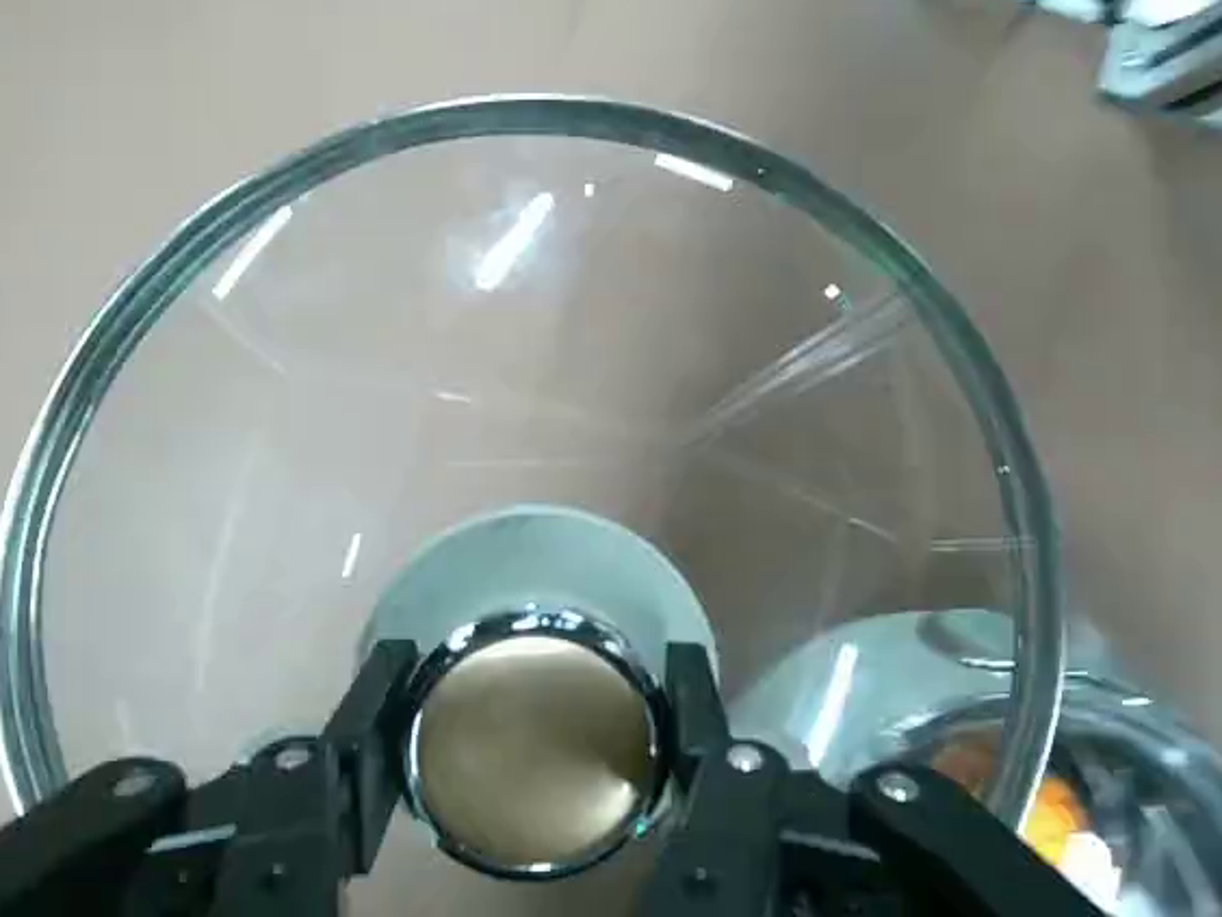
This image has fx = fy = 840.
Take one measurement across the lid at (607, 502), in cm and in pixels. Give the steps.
Physical size ≈ 23.4 cm
Edge pixels: (7, 502), (1047, 502)
Size in pixels = 1047 - 7 = 1040 px
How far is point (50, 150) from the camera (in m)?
0.456
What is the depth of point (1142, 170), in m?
0.478
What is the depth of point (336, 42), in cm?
46.1
